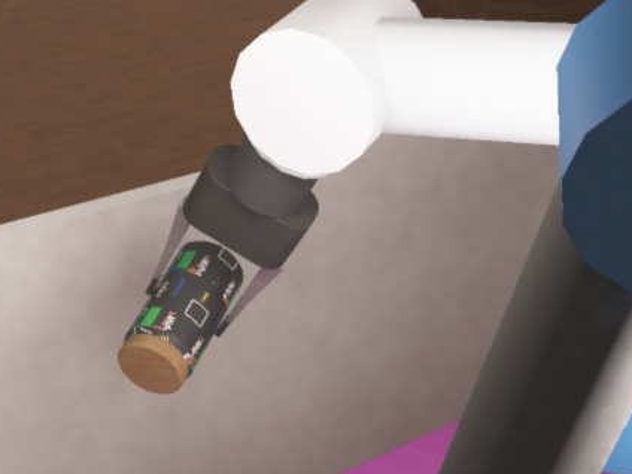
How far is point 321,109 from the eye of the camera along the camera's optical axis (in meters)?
0.760

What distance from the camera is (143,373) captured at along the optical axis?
992 millimetres

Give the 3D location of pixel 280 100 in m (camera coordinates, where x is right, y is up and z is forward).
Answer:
(-0.023, 0.091, 0.770)

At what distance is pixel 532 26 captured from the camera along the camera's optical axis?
747mm

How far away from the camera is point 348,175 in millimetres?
1307

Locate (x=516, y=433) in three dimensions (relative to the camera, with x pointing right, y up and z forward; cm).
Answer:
(7.8, -7.6, 45.3)

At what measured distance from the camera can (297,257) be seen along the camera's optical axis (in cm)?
132.9

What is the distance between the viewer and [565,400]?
43.6 cm

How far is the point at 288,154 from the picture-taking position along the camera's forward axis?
78.9 cm

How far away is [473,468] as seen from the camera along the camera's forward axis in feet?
1.561

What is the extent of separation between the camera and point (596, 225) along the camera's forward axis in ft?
1.239

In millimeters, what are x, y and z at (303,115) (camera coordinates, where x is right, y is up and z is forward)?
(-8, 81, 768)
